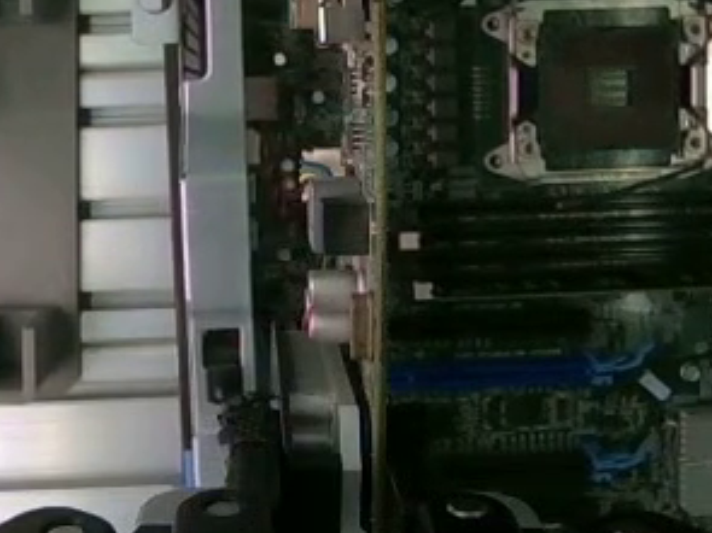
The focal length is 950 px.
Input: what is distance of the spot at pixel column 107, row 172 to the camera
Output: It's 15.7 in away.
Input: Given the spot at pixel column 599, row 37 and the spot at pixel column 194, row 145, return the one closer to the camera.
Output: The closer one is the spot at pixel column 194, row 145.
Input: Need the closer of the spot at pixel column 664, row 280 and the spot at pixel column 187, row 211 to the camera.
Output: The nearer one is the spot at pixel column 187, row 211.
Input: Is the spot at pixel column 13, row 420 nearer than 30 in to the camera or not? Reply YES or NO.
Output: YES.
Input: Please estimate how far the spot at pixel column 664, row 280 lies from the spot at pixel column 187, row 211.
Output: They're about 9.5 in apart.
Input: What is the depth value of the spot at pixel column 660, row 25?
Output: Roughly 15.4 in.
